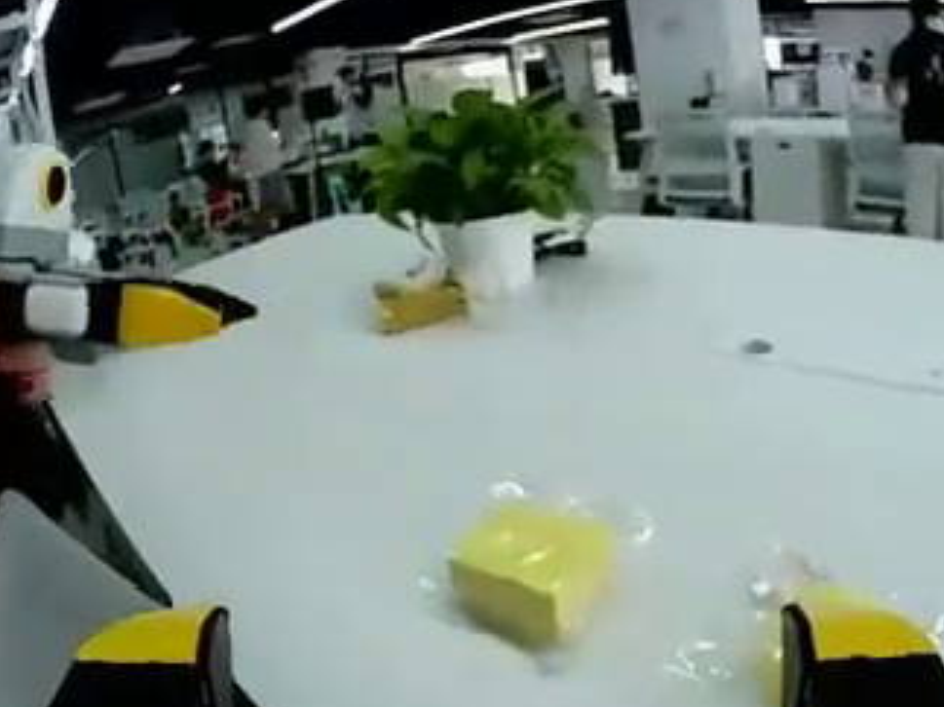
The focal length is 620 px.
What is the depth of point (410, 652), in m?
0.351
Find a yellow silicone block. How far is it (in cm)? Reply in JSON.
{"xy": [530, 571], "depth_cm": 35.3}
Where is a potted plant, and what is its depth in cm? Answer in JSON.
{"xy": [483, 165], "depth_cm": 82.3}
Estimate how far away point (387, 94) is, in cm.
553.7
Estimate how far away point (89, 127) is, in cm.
479.6
